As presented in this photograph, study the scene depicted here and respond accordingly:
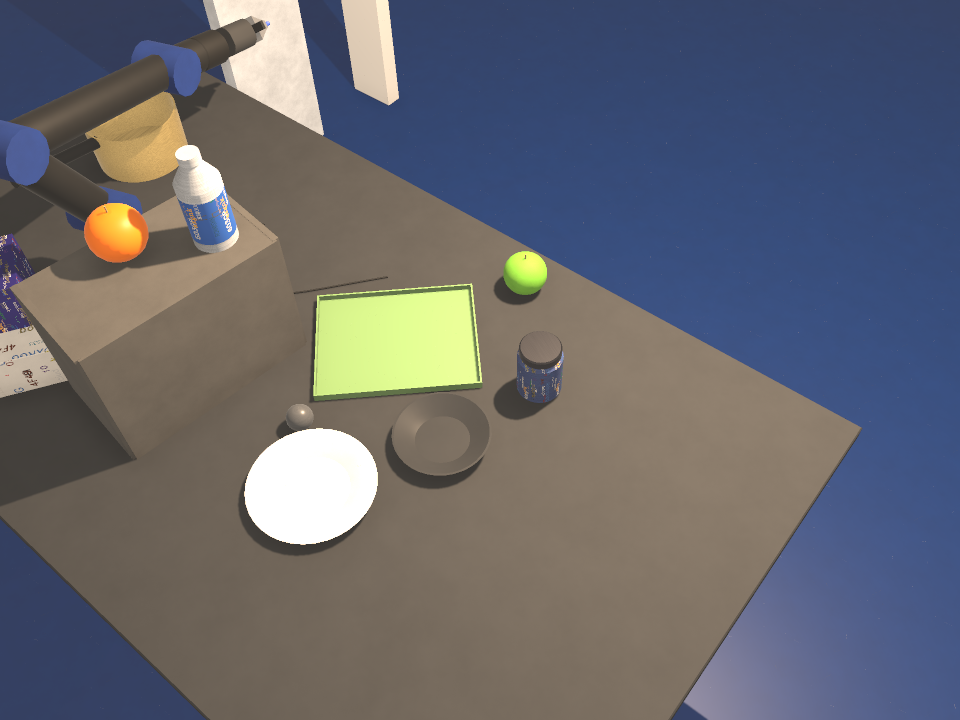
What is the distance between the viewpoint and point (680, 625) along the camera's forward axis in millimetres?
1149

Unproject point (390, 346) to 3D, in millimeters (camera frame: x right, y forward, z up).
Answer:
(-140, 1435, 21)

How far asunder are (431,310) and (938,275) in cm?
183.8

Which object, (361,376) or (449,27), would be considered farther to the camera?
(449,27)

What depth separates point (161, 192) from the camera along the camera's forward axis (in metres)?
1.677

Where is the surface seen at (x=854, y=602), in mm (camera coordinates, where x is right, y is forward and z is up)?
(838, 2051, -543)

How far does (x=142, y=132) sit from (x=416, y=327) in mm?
751

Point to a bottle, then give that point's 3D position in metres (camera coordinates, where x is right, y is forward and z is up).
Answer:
(204, 202), at (-0.356, 1.186, 0.204)

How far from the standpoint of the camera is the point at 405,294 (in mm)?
1502

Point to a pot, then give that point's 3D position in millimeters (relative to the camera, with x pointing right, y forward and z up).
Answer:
(137,152), at (-614, 1644, 372)

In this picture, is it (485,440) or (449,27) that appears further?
(449,27)

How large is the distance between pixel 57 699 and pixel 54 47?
255.1 cm

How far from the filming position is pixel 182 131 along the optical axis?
1.718 metres

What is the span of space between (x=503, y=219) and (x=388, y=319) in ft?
4.721

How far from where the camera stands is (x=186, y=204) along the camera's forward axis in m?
1.188

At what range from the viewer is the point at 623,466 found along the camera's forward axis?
4.244 ft

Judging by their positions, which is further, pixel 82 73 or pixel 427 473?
pixel 82 73

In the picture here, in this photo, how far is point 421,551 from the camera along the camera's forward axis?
122.0cm

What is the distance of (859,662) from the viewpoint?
1.968 meters
